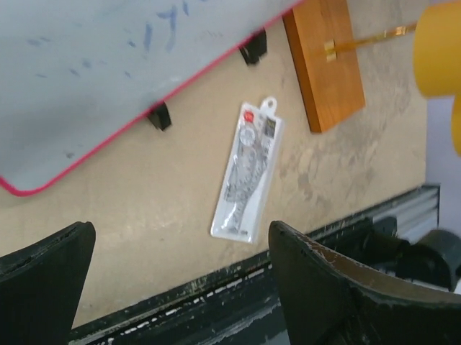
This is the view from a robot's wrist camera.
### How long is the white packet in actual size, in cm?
Approximately 19 cm

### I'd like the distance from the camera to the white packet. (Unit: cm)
Approximately 41 cm

